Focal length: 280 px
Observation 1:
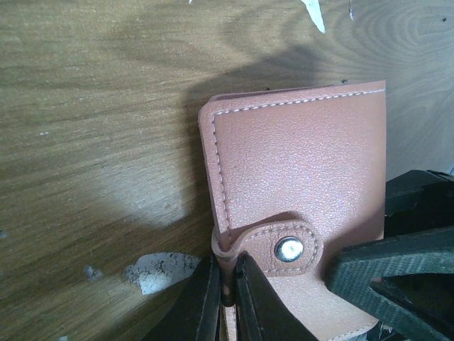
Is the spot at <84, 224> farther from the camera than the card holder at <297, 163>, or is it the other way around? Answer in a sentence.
The card holder at <297, 163>, it's more distant.

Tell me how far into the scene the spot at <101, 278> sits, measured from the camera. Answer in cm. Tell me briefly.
Maybe 7.3 cm.

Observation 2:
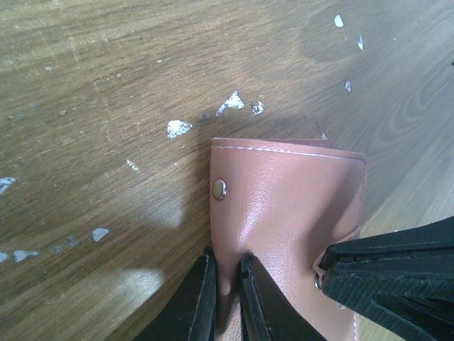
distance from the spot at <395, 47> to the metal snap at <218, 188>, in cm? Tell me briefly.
16.5 cm or so.

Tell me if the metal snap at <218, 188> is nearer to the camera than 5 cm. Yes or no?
no

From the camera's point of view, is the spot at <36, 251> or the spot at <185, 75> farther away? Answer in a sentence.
My answer is the spot at <185, 75>.

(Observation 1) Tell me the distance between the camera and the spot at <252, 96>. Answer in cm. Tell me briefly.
8.2 cm or so.

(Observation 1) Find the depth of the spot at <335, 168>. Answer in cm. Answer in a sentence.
The depth is 9.6 cm.

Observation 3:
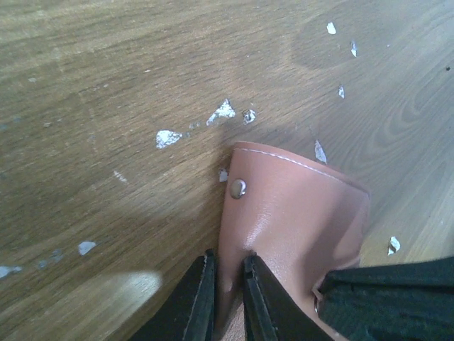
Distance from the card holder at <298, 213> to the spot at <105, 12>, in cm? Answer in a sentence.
They're about 8.7 cm apart.

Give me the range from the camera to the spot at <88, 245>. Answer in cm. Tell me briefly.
7.5 cm, roughly.

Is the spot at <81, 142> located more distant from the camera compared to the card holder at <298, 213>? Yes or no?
no

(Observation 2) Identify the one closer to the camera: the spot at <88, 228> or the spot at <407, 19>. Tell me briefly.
Looks like the spot at <88, 228>.

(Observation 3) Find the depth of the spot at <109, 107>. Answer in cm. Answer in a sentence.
It's roughly 7.7 cm from the lens.

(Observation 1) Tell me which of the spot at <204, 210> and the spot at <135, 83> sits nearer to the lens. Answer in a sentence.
It's the spot at <135, 83>.

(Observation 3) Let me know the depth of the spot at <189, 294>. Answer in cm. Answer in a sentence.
It's 6.7 cm away.

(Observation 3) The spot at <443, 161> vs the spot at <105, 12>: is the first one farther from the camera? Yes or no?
yes

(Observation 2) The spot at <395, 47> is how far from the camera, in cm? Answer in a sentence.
It's about 17.6 cm away.

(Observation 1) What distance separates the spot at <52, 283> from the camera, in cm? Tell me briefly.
6.5 cm or so.

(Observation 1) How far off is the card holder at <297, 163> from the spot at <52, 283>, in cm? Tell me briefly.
About 7.5 cm, straight-line.

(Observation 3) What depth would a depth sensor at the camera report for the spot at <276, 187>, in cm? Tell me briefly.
Approximately 9.4 cm.

